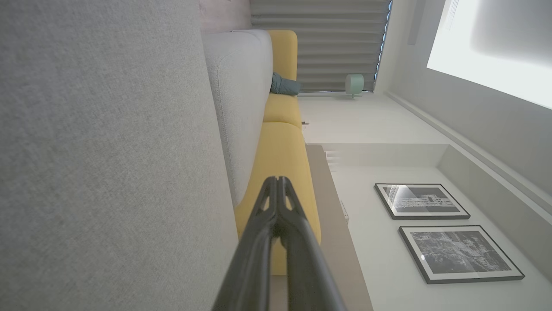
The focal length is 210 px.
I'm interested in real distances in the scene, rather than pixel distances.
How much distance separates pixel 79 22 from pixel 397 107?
3.581m

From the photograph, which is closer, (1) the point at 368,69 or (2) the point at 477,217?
(2) the point at 477,217

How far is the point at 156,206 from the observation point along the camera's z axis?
20.8cm

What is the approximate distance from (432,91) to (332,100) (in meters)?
1.314

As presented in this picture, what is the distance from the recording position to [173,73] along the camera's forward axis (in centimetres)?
24.3

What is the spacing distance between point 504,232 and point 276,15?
12.002 feet

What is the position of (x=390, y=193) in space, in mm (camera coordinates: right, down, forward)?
(1018, 252, 1859)

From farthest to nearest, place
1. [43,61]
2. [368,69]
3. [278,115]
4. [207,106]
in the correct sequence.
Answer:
[368,69] > [278,115] > [207,106] > [43,61]

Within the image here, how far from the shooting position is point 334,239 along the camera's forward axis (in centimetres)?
114.9

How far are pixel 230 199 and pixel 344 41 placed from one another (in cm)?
369.2

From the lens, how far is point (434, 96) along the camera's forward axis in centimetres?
262.8

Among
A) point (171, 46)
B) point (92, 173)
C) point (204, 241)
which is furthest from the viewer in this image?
point (204, 241)

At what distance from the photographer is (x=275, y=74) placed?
2455mm

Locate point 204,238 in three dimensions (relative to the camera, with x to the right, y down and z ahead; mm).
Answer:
(-111, 114, 327)

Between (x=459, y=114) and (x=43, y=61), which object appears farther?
(x=459, y=114)

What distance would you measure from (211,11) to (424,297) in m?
2.228

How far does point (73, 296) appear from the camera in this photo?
128mm

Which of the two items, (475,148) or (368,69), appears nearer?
(475,148)

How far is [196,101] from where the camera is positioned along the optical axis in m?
0.306

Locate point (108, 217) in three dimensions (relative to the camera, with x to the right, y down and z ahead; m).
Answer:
(-0.125, 0.039, 0.154)

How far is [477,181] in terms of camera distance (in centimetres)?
175.2

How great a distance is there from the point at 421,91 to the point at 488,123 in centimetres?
116.0

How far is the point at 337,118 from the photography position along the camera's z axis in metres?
2.693
